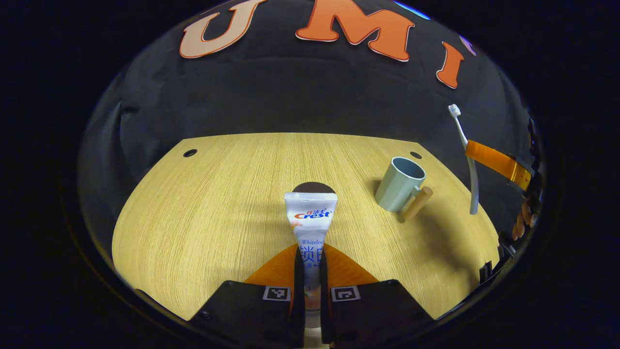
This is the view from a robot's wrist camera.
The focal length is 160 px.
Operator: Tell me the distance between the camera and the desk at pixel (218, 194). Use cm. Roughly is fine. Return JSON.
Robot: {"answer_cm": 32}
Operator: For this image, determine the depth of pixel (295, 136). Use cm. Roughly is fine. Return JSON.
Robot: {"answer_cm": 55}
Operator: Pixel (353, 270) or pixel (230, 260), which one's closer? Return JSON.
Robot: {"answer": "pixel (353, 270)"}
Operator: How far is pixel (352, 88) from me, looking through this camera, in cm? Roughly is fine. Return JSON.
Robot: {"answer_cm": 36}
